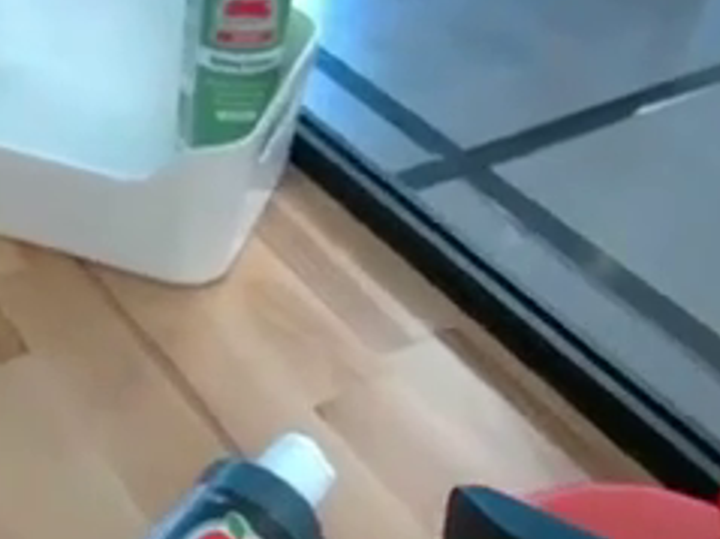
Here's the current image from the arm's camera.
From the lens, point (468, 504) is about 11 cm away.
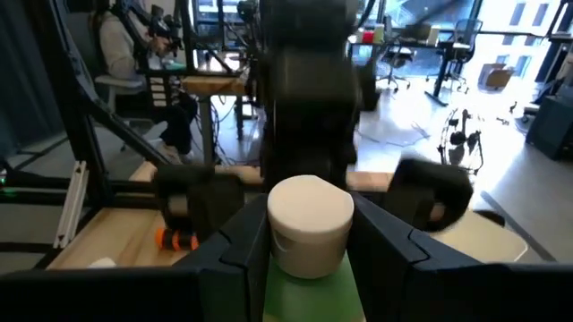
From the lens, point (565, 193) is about 218 cm away.
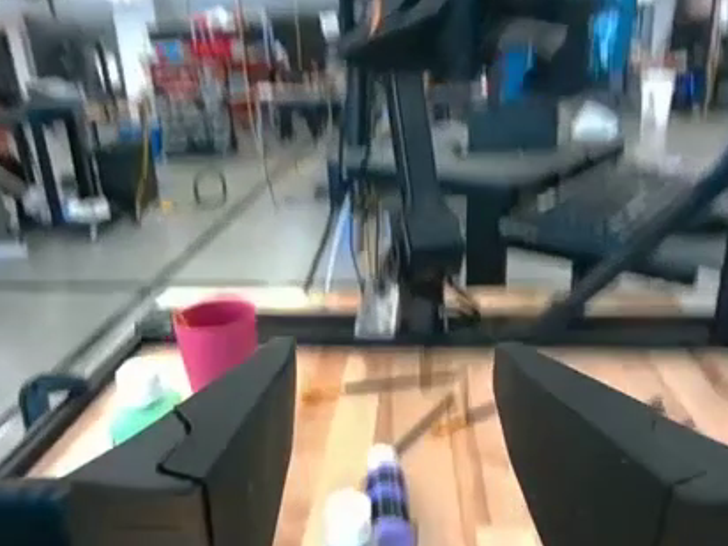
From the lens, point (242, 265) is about 336 cm away.
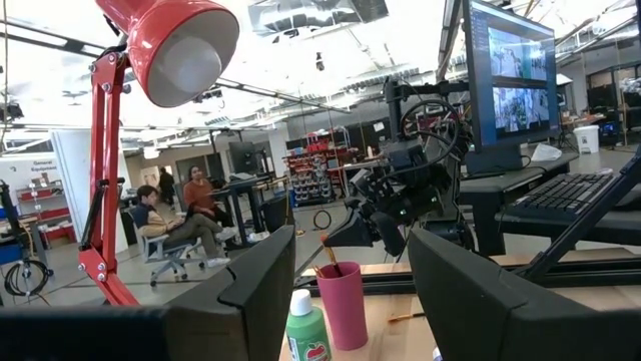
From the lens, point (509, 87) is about 101 cm away.
